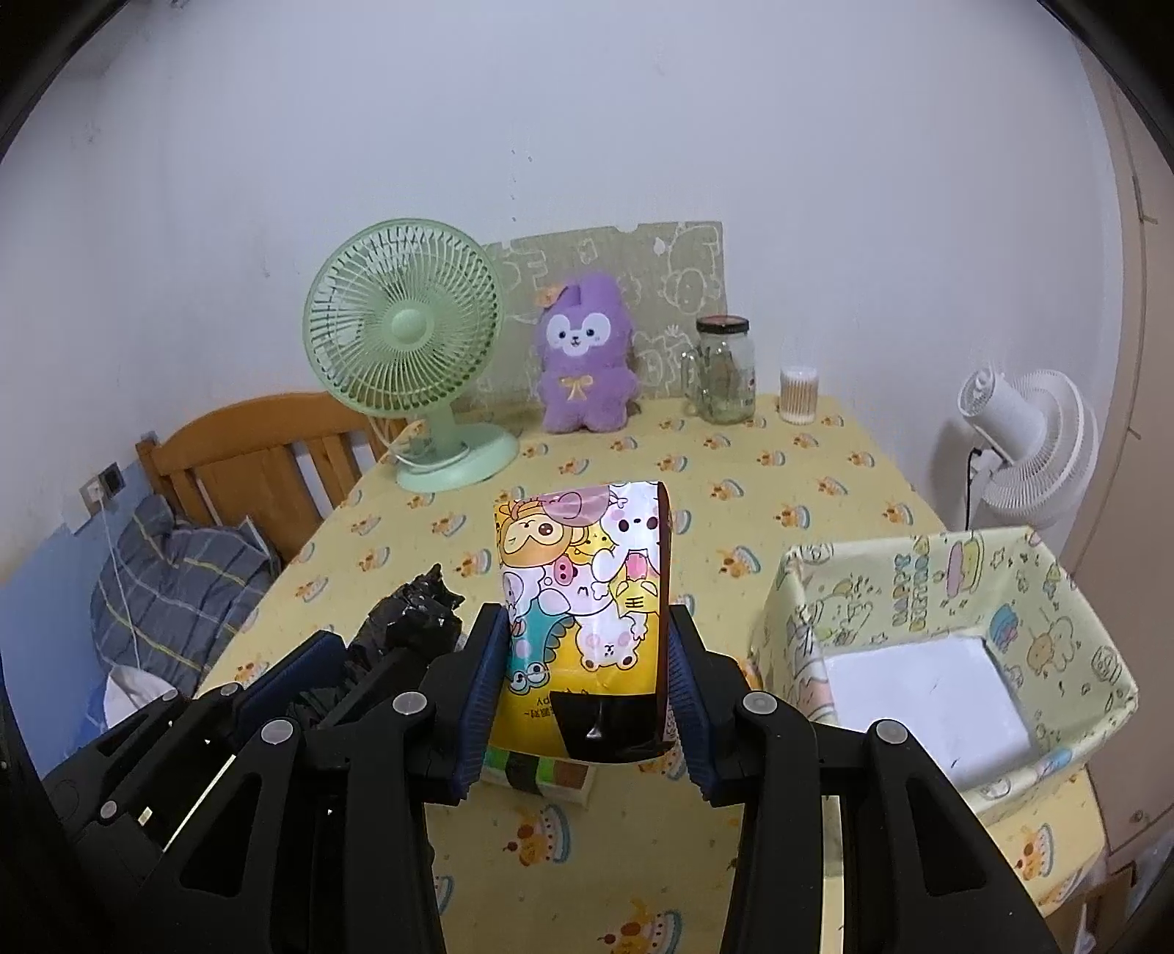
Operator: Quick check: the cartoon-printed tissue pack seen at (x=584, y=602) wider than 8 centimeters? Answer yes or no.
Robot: no
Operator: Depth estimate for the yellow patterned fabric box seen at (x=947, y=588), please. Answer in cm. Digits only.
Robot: 20.6
